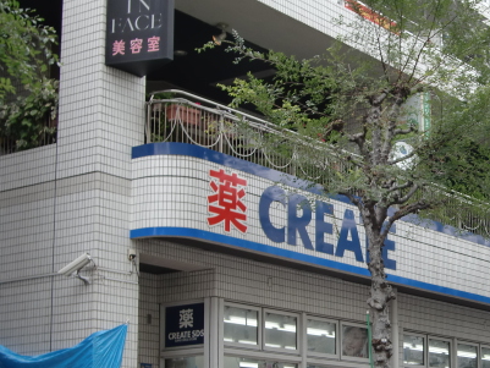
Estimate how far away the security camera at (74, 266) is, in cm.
1393.6
